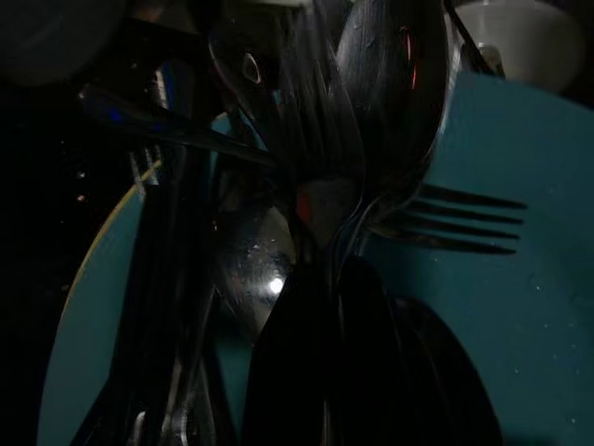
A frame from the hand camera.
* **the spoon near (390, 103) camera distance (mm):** 115
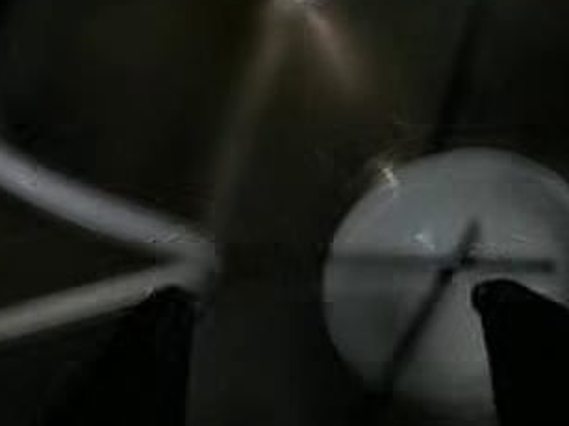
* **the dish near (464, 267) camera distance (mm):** 447
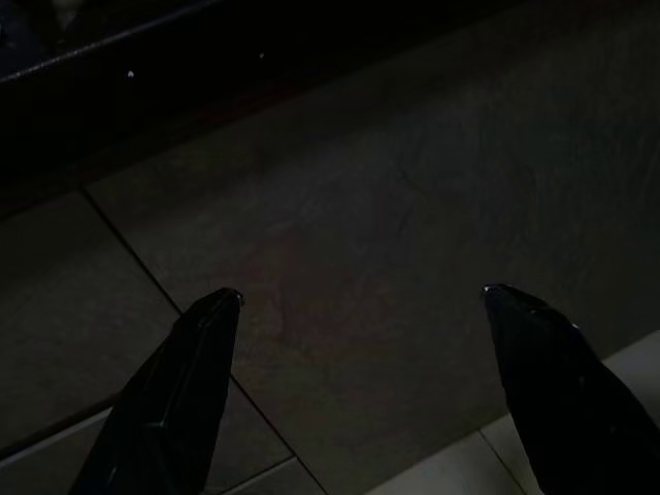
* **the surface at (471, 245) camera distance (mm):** 408
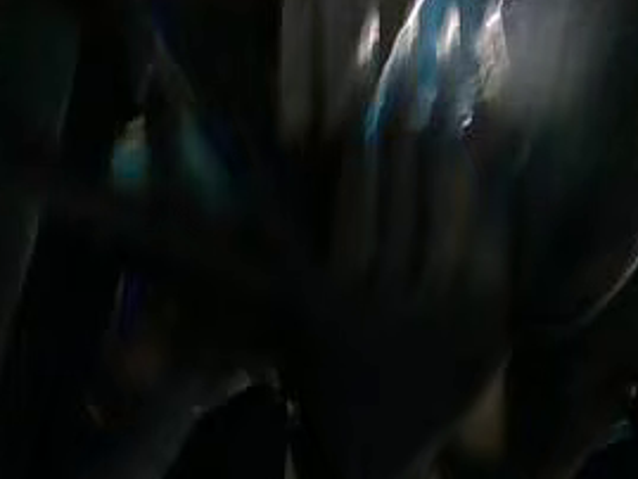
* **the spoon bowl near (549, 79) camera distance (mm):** 123
